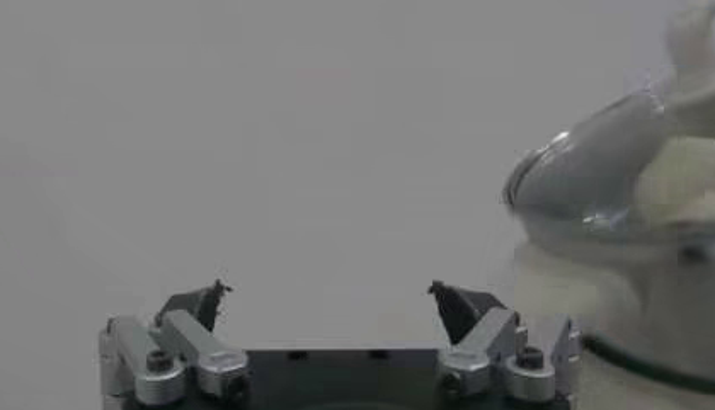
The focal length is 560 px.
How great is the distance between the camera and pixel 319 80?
0.536 m

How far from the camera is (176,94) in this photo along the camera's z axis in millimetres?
512

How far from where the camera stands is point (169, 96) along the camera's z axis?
51.1 cm

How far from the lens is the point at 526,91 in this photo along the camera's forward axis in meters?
0.577

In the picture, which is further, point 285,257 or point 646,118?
point 285,257

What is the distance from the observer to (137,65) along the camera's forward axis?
50.0cm

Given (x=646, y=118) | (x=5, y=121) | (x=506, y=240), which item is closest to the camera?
(x=646, y=118)

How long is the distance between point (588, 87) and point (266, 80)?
1.073ft

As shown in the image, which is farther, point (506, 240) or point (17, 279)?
point (506, 240)

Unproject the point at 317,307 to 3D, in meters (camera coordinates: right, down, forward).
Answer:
(-0.042, 0.102, 0.571)

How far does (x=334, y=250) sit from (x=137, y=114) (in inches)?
9.17

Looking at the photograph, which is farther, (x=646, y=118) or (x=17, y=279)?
(x=17, y=279)

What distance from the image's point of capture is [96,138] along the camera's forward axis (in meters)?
0.503

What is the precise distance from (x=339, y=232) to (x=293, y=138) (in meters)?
0.104

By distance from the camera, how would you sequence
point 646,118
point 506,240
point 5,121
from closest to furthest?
1. point 646,118
2. point 5,121
3. point 506,240

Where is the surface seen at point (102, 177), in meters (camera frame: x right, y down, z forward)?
(-0.242, -0.025, 0.510)

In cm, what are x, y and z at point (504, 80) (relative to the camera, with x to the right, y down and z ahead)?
(14.6, -12.5, 57.1)

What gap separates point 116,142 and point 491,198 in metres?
0.375

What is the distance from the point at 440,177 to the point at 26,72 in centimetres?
41.0

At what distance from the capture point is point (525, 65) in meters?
0.573

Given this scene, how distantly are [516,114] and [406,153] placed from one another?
12.0 cm

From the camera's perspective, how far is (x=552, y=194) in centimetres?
34.6

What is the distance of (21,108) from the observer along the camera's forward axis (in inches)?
19.08
